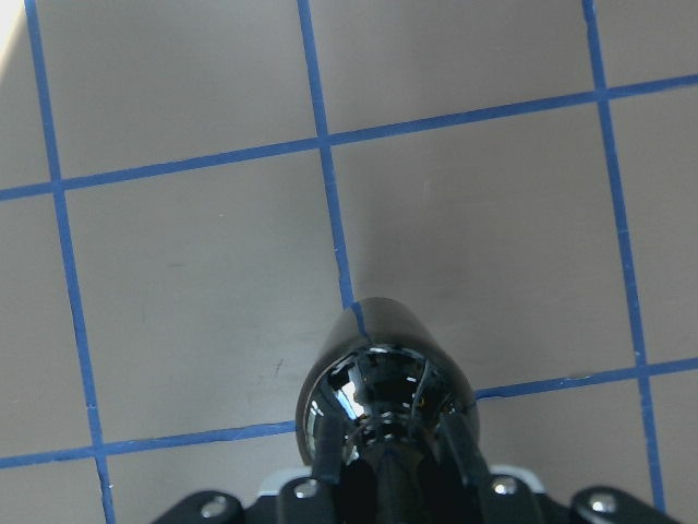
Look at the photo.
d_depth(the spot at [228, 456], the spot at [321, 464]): 32.2 cm
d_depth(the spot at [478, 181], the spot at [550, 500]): 32.1 cm
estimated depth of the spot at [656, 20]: 42.9 cm
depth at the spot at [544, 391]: 43.9 cm
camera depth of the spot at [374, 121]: 43.9 cm
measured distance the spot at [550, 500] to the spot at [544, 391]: 35.0 cm
